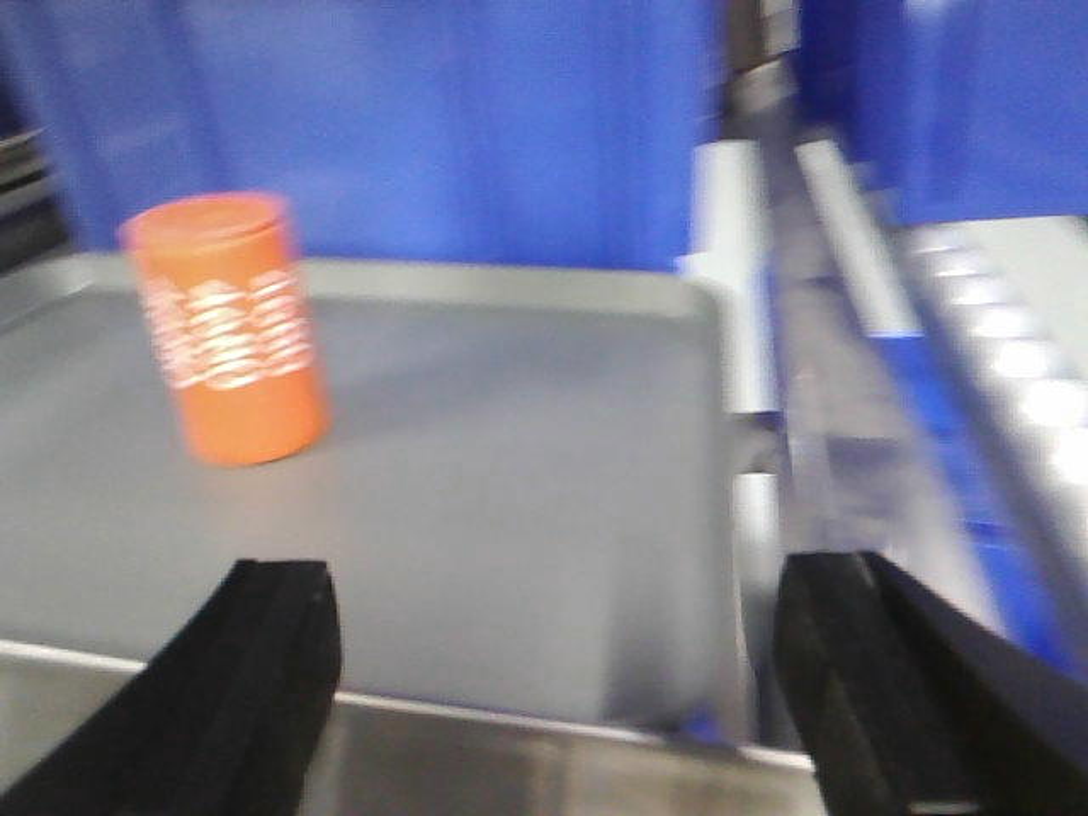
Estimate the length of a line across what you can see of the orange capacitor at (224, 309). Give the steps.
True size ≈ 9.0 cm
Endpoints: (196, 195), (263, 461)
Apparent size = √((263 − 196)² + (461 − 195)²) = 274 px
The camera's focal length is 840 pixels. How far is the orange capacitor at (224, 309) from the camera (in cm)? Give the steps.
Depth = focal length × true size / apparent size = 840 × 9.0 / 274 = 27.6 cm
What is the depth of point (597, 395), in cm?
31.9
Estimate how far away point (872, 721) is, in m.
0.080
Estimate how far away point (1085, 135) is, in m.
0.487
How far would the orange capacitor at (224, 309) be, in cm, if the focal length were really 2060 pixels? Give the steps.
Depth = focal length × true size / apparent size = 2060 × 9.0 / 274 = 67.7 cm
